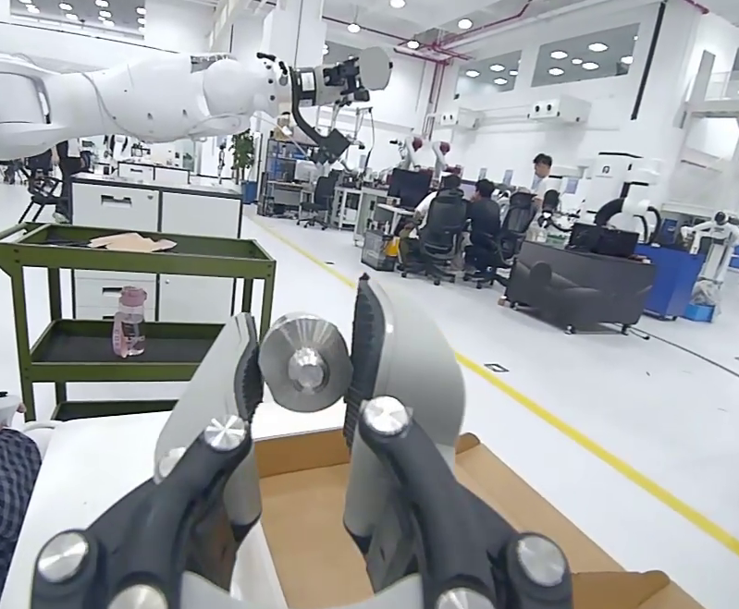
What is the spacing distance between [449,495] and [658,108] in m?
6.305

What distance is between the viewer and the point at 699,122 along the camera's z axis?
4.813 meters

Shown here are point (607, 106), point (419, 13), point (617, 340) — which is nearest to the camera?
point (617, 340)

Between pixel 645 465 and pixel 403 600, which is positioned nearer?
pixel 403 600

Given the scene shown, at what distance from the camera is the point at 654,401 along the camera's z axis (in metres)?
2.644

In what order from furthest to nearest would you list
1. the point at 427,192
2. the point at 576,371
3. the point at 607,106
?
1. the point at 607,106
2. the point at 427,192
3. the point at 576,371

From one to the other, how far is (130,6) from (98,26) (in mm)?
554

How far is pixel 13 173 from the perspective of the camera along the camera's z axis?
215.28 inches

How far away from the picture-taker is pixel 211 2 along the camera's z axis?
20.206ft

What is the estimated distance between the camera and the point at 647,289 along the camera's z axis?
146.94 inches

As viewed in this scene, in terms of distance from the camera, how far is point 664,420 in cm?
242.7

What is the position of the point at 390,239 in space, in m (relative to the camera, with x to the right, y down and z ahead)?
(0.186, -0.690, 4.833)

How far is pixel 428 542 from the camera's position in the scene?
0.226ft

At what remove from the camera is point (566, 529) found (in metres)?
0.623

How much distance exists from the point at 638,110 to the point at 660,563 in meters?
5.343

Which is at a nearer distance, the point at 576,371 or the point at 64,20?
the point at 576,371

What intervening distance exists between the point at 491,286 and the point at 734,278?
11.295 feet

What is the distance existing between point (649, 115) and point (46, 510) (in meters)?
6.325

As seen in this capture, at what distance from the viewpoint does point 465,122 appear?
6854 millimetres

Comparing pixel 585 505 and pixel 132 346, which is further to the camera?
pixel 585 505

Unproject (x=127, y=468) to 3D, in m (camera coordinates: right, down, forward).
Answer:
(-0.350, 0.236, 0.591)

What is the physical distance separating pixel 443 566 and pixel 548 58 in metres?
7.534

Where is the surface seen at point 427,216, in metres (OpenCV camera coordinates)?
(0.567, -0.912, 4.728)
